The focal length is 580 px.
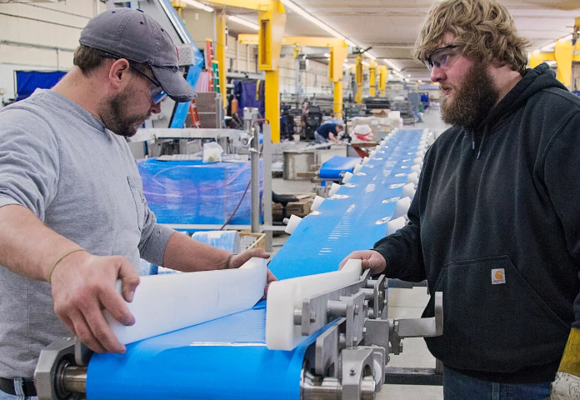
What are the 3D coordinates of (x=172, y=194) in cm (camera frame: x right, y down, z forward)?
(-121, -6, 598)

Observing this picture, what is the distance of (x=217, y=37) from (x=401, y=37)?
11226mm

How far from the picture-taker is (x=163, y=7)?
600 cm

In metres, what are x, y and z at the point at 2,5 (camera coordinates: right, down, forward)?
(-6.82, -4.63, 13.76)

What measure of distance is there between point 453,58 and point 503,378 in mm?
912

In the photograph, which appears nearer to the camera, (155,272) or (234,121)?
(155,272)

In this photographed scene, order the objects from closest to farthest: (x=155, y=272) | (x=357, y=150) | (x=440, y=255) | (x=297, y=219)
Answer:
(x=440, y=255) → (x=297, y=219) → (x=155, y=272) → (x=357, y=150)

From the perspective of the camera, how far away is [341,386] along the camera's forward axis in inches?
40.3

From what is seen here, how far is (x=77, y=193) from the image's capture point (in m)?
1.44

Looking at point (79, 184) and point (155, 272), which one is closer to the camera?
point (79, 184)

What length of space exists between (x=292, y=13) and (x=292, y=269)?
56.3ft

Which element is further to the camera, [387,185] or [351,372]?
[387,185]

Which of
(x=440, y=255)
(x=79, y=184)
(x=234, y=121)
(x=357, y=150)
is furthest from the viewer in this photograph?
(x=234, y=121)

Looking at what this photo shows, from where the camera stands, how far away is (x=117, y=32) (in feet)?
5.05

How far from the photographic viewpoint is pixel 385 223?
2.51m

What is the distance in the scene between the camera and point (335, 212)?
9.30 ft

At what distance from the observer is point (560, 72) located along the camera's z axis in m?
22.4

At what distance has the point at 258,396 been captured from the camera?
1036mm

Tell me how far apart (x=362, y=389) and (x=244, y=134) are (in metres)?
5.50

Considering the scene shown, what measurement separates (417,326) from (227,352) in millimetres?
607

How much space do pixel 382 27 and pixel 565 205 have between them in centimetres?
2024

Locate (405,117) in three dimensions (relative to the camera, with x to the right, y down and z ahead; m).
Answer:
(4.36, -3.13, 21.86)

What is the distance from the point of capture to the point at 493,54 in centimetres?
162
